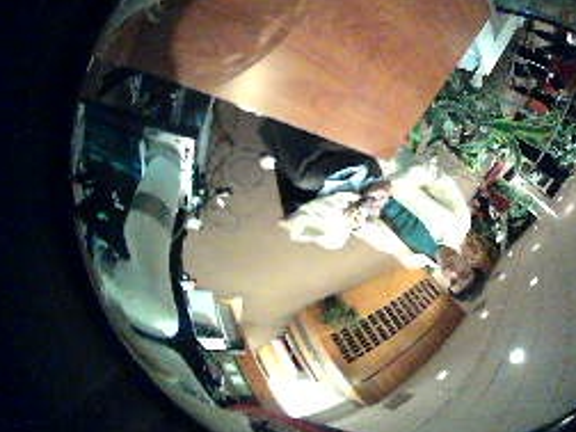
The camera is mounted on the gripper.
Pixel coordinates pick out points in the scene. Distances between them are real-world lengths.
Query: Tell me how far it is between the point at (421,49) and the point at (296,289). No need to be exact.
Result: 145 inches
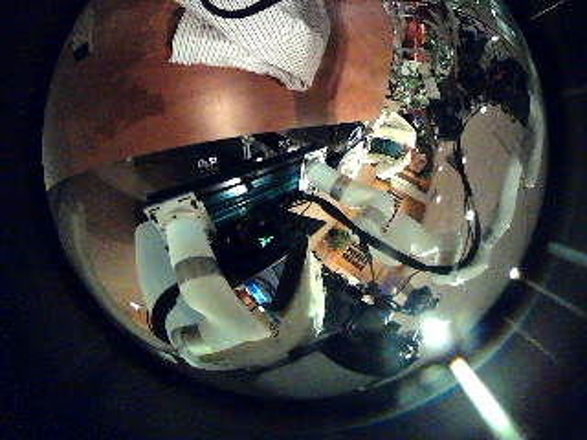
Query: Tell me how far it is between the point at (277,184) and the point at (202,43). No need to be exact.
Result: 16 inches
